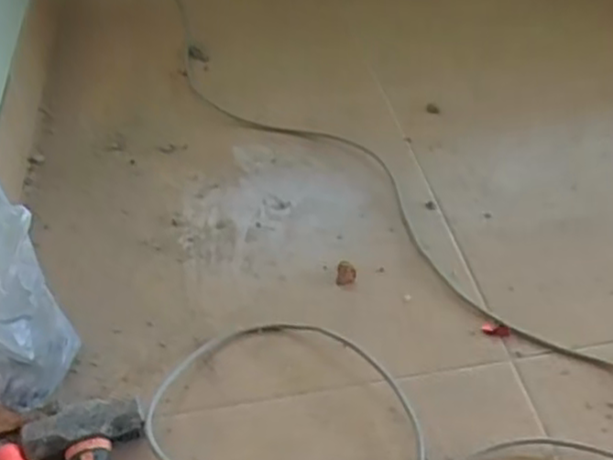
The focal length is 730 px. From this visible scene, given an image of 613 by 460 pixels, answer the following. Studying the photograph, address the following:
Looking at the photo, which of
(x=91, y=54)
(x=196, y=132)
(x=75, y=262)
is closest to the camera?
(x=75, y=262)

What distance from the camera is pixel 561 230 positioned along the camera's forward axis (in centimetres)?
76.9

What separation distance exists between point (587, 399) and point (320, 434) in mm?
237

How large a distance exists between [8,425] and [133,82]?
1.814ft

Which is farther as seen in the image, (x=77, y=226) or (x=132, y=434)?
(x=77, y=226)

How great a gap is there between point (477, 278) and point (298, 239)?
19.3 centimetres

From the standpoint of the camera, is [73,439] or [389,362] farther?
[389,362]

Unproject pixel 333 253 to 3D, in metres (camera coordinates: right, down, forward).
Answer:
(0.029, 0.025, 0.766)

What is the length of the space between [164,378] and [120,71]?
1.786 ft

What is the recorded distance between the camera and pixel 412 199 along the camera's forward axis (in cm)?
79.0

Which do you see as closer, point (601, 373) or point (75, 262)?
point (601, 373)

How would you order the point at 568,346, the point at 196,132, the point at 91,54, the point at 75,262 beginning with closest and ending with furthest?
the point at 568,346 < the point at 75,262 < the point at 196,132 < the point at 91,54

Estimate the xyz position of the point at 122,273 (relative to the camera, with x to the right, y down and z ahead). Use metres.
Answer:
(-0.197, 0.046, 0.775)

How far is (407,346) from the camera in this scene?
0.687 metres

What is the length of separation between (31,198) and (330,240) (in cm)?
35.3

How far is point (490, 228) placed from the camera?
772mm

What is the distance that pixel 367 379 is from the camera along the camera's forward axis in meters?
0.660

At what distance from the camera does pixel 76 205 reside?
834 mm

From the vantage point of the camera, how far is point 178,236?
0.790m

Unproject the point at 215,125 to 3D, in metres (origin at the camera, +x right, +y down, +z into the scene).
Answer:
(-0.108, -0.125, 0.867)

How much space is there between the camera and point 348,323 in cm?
69.8

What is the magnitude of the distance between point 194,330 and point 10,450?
0.197 m

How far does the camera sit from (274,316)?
71.6cm
